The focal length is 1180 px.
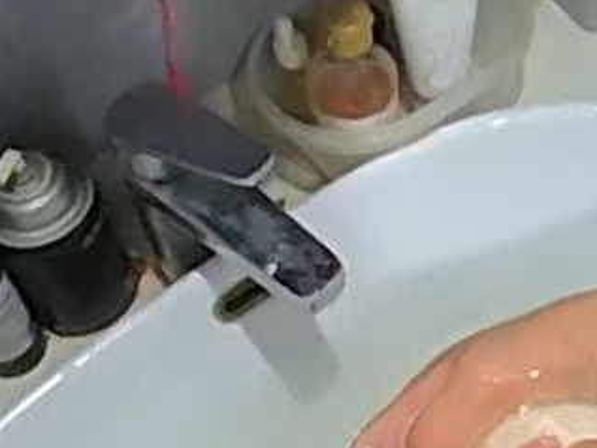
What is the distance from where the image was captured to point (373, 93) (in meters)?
0.698

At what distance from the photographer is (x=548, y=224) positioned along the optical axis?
71.0 centimetres

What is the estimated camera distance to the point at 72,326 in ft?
2.383

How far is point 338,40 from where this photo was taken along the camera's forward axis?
671 millimetres

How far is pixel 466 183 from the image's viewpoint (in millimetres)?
712

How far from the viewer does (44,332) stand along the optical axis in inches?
28.59

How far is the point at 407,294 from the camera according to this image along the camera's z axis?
73.6 cm

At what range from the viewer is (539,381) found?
0.395m

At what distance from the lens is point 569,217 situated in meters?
0.705
